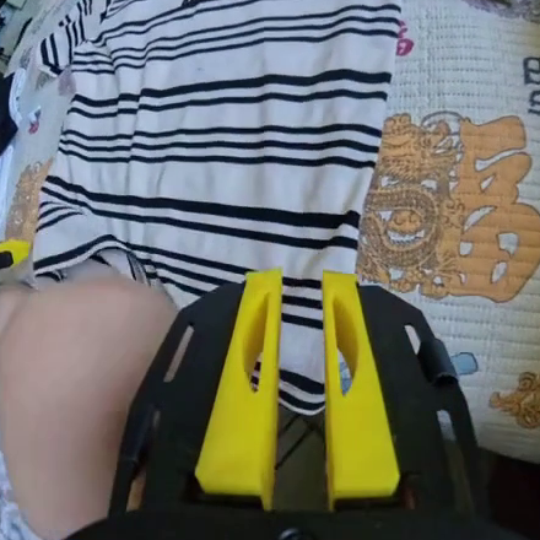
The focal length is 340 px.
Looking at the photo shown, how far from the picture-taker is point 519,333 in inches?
9.20

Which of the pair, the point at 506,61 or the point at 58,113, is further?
the point at 58,113

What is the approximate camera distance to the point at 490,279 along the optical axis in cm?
24.8

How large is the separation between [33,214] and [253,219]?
471 millimetres

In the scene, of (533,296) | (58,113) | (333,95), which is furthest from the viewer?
(58,113)

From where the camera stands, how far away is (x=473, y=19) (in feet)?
0.834

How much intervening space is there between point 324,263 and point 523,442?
0.255m

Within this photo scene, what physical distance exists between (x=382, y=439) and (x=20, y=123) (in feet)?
2.945

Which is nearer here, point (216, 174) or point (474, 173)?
point (474, 173)

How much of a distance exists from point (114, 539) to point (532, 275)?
0.311 metres

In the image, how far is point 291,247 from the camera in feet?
1.021

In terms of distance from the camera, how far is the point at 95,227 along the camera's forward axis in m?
0.435

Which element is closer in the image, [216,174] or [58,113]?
[216,174]

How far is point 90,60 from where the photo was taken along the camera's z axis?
0.494 m

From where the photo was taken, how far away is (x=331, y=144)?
0.992ft

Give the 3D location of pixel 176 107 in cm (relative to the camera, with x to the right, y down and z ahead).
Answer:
(-11.7, -19.9, 39.0)

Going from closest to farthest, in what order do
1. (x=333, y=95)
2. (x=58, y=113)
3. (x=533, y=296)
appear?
(x=533, y=296) < (x=333, y=95) < (x=58, y=113)

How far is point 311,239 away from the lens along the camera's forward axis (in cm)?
30.3

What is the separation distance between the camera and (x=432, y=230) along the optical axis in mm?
272

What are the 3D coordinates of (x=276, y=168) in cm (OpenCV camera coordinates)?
(0.6, -9.8, 32.4)

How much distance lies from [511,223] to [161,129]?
393 millimetres

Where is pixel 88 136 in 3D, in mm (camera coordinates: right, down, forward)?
(-279, -204, 469)

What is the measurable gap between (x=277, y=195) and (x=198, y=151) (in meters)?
0.117
